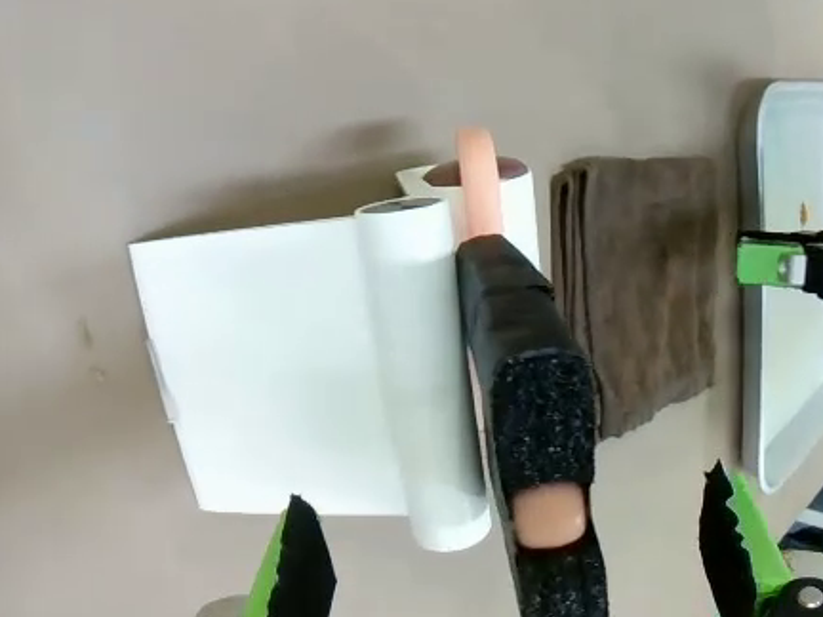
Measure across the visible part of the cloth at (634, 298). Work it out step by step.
Physical span ≈ 16.6 cm
Edges: (634, 160), (634, 427)
Span in pixels = 427 - 160 = 267 px
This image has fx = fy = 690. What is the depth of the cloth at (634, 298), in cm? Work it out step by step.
Depth = focal length · physical span / span in pixels = 690 · 16.6 / 267 = 42.9 cm
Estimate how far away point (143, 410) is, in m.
0.22
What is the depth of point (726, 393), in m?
0.55
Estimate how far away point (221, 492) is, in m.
0.24
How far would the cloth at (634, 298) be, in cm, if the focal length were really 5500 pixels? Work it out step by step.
Depth = focal length · physical span / span in pixels = 5500 · 16.6 / 267 = 341.9 cm
